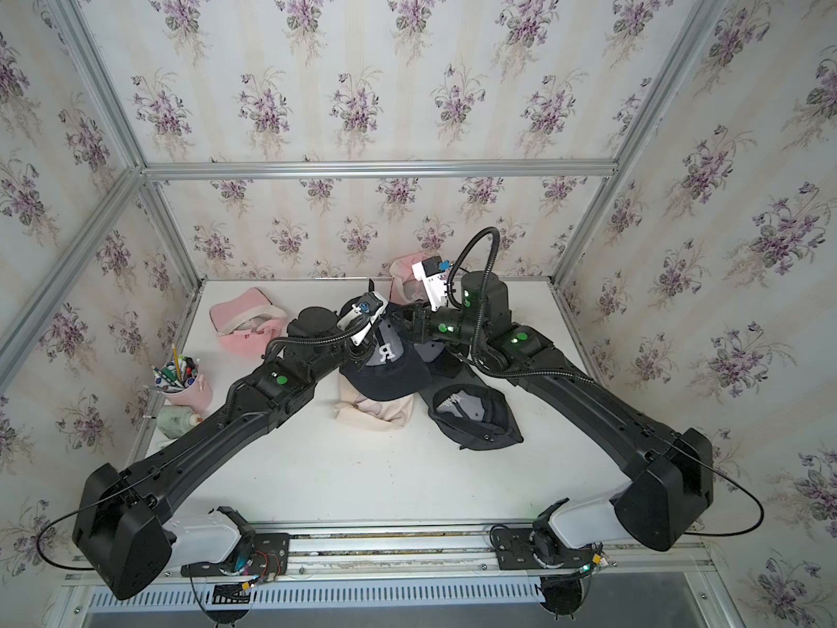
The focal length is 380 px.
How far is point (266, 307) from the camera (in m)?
1.104
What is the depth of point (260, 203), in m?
1.083
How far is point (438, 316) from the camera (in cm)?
66.0
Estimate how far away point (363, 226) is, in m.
1.149
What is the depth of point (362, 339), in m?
0.647
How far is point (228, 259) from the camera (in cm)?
121.2
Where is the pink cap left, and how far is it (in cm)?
(246, 324), 111.5 cm
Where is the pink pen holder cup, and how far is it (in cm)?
(180, 381), 90.5 cm
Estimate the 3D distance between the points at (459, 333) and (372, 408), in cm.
38.8
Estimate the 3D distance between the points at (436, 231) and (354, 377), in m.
0.573
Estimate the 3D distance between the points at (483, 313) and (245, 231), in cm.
82.4
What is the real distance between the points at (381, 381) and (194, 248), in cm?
74.9
